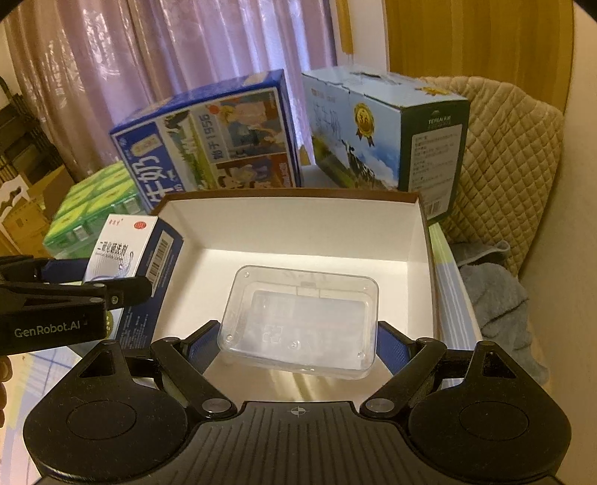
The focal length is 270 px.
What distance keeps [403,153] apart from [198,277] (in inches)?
13.03

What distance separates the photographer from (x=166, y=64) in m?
0.98

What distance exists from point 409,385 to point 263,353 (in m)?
0.07

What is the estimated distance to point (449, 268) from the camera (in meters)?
0.35

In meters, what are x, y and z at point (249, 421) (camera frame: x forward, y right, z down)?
(0.052, -0.010, 0.035)

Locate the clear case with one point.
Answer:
[299, 321]

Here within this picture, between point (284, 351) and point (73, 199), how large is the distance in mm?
663

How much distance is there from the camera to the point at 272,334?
0.12 meters

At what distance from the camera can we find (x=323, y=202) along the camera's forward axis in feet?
1.05

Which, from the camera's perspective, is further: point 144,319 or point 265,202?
point 265,202

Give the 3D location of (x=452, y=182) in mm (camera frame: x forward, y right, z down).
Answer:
(356, 226, -110)

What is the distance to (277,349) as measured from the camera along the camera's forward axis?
0.12 m

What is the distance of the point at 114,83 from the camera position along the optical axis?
39.62 inches

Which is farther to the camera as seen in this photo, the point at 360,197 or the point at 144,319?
the point at 360,197

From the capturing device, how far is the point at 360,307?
0.13 meters

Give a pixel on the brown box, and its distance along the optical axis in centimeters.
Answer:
(422, 239), 26.4 centimeters

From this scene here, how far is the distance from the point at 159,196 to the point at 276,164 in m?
0.22

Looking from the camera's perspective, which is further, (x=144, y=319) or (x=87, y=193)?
(x=87, y=193)

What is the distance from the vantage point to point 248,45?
3.154 feet
